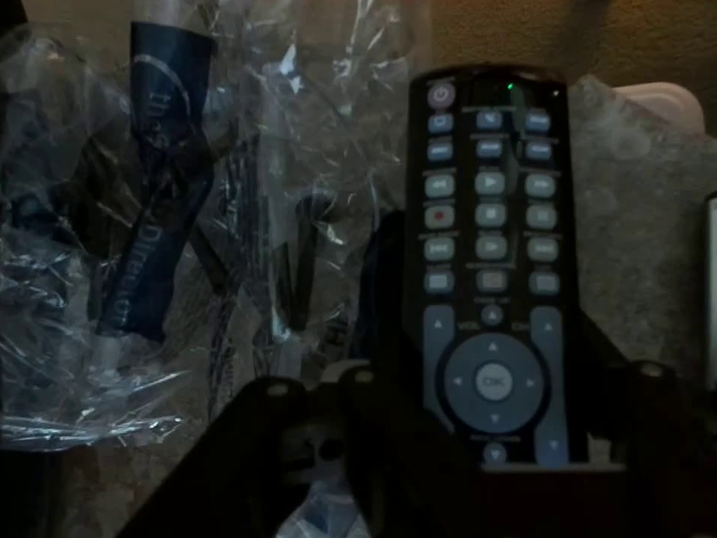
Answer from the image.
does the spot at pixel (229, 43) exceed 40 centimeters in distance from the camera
No.
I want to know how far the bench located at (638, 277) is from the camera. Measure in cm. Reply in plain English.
The depth of the bench located at (638, 277) is 17.8 centimeters.
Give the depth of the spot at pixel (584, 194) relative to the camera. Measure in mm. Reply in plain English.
In camera coordinates, the spot at pixel (584, 194) has a depth of 186 millimeters.
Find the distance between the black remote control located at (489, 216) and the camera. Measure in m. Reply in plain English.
Looking through the camera, the black remote control located at (489, 216) is about 0.145 meters away.
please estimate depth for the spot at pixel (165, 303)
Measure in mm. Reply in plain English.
From the lens, the spot at pixel (165, 303) is about 207 millimeters away.
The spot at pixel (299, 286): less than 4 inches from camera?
No.
